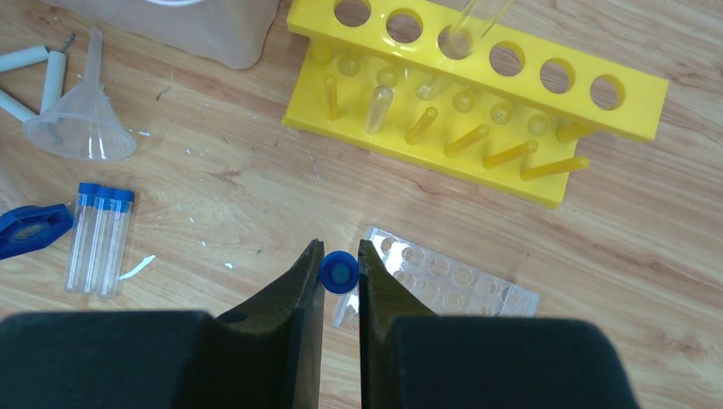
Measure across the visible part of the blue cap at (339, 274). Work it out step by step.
True size: about 1.4 cm
Edges: (339, 250), (339, 293)
Apparent size = 293 - 250 = 43 px
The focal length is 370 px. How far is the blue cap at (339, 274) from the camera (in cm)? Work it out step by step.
Depth = focal length * true size / apparent size = 370 * 1.4 / 43 = 12.0 cm
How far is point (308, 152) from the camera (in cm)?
29.6
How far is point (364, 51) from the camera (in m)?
0.217
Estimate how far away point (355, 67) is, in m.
0.288
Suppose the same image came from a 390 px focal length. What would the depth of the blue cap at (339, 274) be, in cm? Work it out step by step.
Depth = focal length * true size / apparent size = 390 * 1.4 / 43 = 12.7 cm
